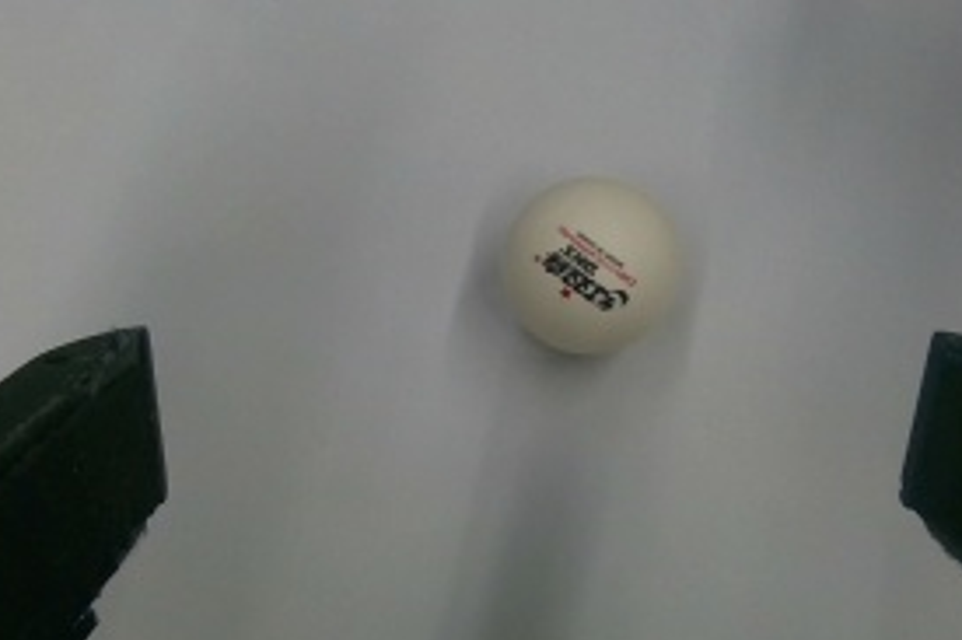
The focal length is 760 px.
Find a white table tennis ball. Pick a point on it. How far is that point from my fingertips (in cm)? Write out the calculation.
Where the fingertips would meet: pixel (530, 355), depth ≈ 11.4 cm
White table tennis ball: pixel (592, 274), depth ≈ 15.7 cm
Ahead = object depth - fingertip depth = 15.7 - 11.4 = 4.3 cm
Right of the fingertips ≈ 1.7 cm
Down from the fingertips ≈ -1.4 cm
Straight-line distance = sqrt(ahead^2 + right^2 + down^2) = sqrt(4.3^2 + 1.7^2 + (-1.4)^2) = 4.8 cm
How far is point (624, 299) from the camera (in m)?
0.158
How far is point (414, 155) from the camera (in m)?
0.213
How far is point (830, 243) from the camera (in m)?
0.194
